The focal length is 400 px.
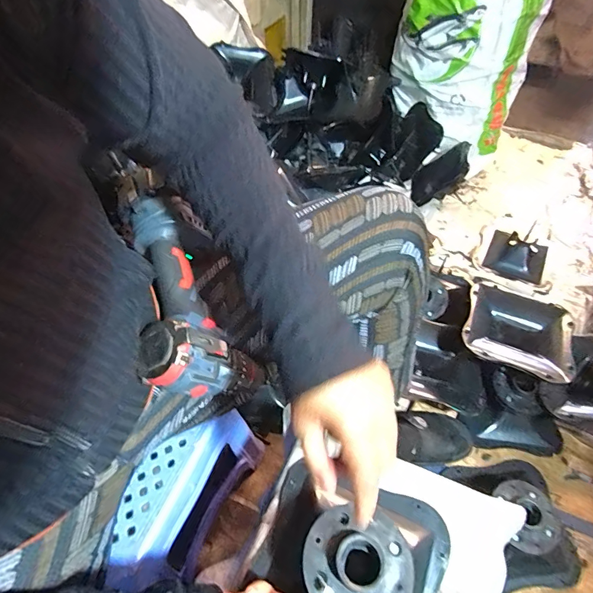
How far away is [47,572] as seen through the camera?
13.53 inches

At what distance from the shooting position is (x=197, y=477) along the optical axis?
499mm

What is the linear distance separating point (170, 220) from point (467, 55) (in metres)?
0.975

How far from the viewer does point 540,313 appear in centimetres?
77.0

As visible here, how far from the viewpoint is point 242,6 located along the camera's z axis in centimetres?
116.2

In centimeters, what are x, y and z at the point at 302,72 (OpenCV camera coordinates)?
(1.7, -60.7, 109.6)

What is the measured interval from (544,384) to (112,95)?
77.4 cm

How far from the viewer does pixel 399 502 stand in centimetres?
45.7

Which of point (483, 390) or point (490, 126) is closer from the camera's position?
point (483, 390)

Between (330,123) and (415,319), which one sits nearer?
(415,319)

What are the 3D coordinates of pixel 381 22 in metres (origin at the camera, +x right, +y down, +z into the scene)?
(0.272, -0.879, 1.296)

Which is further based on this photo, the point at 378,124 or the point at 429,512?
the point at 378,124

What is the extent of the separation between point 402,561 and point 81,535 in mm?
292

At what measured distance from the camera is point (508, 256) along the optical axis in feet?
3.231

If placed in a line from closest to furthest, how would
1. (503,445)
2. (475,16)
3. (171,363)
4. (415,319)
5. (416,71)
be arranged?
1. (171,363)
2. (415,319)
3. (503,445)
4. (475,16)
5. (416,71)

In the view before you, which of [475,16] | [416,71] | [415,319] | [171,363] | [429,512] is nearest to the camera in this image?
[171,363]

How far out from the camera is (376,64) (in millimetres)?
1195

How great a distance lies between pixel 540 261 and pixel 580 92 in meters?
1.040

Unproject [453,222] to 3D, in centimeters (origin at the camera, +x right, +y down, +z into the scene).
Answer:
(43.2, -20.5, 111.5)

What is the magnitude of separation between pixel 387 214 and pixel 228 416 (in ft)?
1.097

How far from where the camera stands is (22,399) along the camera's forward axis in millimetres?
197

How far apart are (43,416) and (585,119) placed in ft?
5.926

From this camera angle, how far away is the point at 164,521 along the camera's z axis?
0.457 meters
